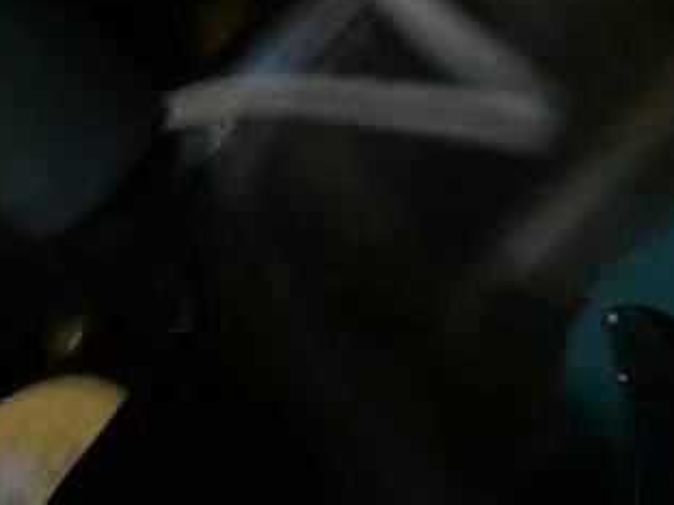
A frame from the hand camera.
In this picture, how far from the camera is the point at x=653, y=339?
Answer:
From the lens, the point at x=653, y=339 is about 9.7 cm away.
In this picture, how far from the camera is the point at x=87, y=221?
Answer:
From the lens, the point at x=87, y=221 is about 41.5 cm away.
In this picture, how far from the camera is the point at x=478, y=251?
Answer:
From the lens, the point at x=478, y=251 is about 47.3 cm away.
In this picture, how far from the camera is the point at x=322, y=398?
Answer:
From the lens, the point at x=322, y=398 is about 27.9 cm away.
